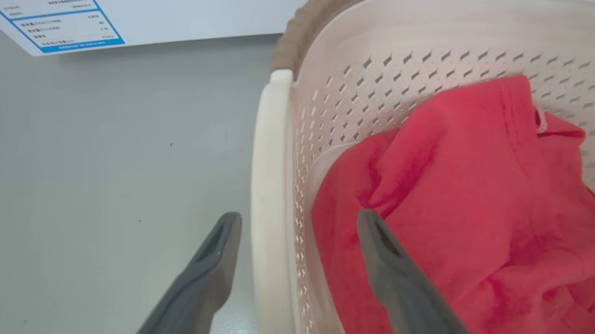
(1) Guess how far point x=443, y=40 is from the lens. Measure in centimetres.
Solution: ~17.6cm.
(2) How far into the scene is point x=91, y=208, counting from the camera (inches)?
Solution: ~10.2in.
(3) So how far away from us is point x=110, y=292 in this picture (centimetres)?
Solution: ~24.3cm.
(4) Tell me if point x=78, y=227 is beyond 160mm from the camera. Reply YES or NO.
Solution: YES.
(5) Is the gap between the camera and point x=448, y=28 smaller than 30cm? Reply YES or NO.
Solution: YES.
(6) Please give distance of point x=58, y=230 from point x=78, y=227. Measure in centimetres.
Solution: ~1.8cm.
